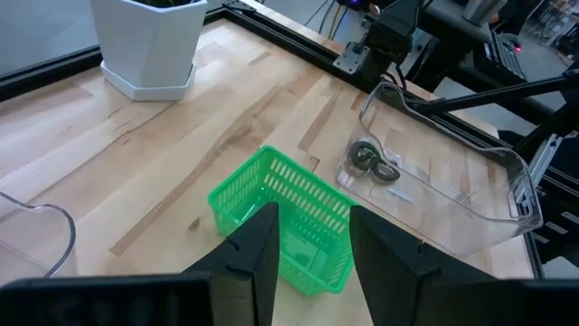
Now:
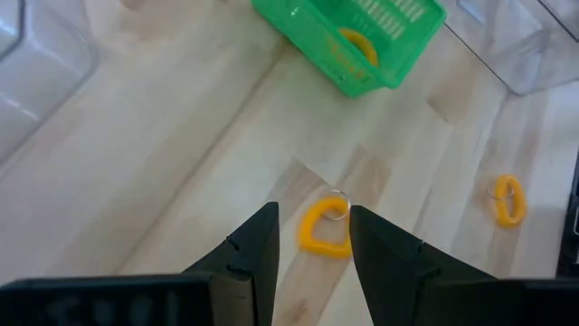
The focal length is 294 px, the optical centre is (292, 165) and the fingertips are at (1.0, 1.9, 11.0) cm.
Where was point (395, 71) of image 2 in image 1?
[337, 278]
